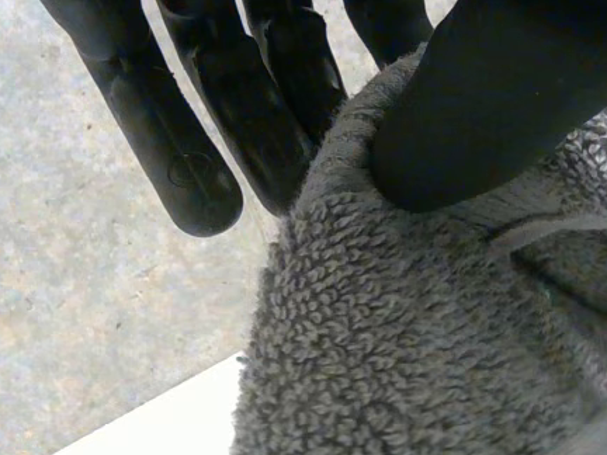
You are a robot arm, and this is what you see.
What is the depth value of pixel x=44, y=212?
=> ~634 mm
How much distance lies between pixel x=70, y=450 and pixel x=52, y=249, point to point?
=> ~227 mm
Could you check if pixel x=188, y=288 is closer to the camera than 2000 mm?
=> Yes
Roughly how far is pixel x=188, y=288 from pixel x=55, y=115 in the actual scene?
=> ~244 mm
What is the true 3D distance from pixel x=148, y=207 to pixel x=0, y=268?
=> ~166 mm
